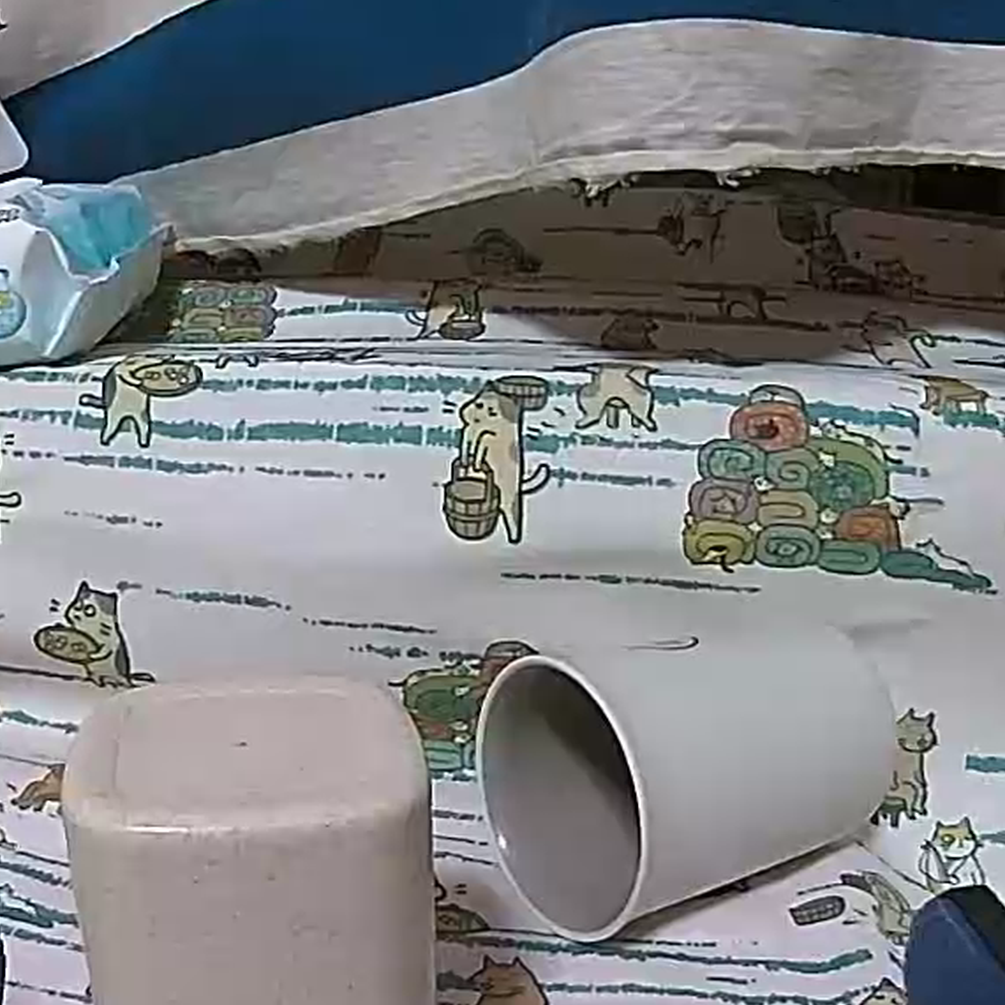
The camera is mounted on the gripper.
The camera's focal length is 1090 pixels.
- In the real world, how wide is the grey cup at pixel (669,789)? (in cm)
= 7.1
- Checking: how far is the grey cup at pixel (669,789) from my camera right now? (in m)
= 0.269
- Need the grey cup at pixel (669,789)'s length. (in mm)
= 130
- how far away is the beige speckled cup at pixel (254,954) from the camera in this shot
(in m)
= 0.170
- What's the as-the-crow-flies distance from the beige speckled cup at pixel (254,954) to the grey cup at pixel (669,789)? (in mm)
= 132
